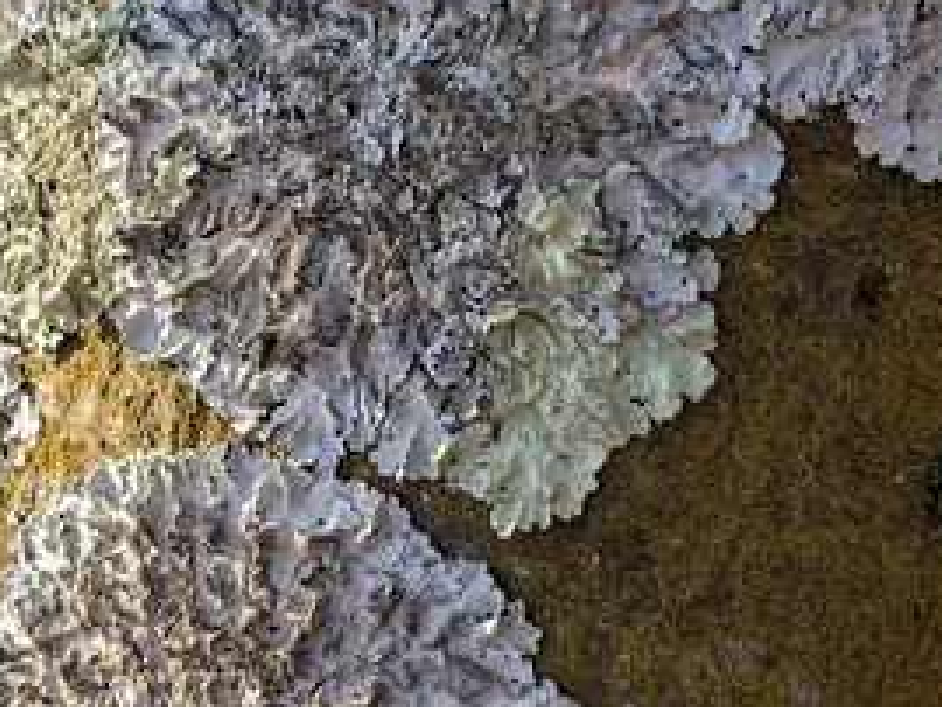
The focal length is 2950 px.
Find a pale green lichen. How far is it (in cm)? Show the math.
Location: (569, 369)
Edge pixels: (523, 526), (597, 183)
Apparent size = √((597 − 523)² + (526 − 183)²) = 351 px
True size ≈ 4.5 cm
Distance from the camera = focal length × true size ÷ apparent size = 2950 × 4.5 ÷ 351 = 37.8 cm
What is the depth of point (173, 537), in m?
0.395
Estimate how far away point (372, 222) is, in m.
0.383
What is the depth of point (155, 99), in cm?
39.8
